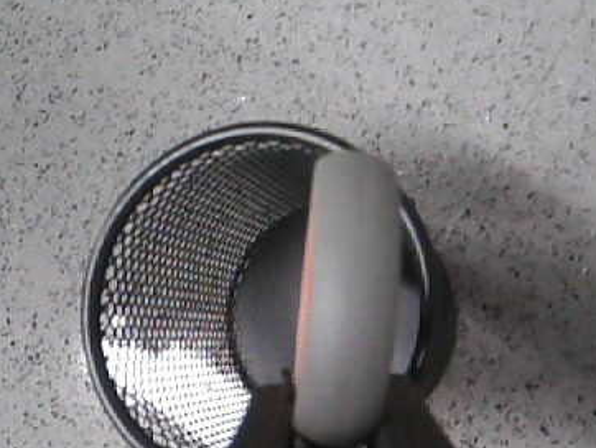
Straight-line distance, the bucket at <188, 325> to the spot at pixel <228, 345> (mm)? The real-world distance between the bucket at <188, 325> and the spot at pixel <228, 345> is approximately 37 millimetres.
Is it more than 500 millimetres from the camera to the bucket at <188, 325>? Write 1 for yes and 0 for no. 0
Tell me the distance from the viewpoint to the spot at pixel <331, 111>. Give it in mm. The image puts the spot at pixel <331, 111> at a depth of 300 millimetres.
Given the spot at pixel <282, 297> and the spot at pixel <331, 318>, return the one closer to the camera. Depth-wise, of the spot at pixel <282, 297> and the spot at pixel <331, 318>, the nearer is the spot at pixel <331, 318>.
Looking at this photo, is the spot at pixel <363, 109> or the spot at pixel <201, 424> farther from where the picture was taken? Comparing the spot at pixel <201, 424> and the spot at pixel <363, 109>, the more distant object is the spot at pixel <363, 109>.
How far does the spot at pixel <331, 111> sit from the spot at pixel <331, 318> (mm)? The real-world distance between the spot at pixel <331, 318> and the spot at pixel <331, 111> is approximately 220 millimetres.
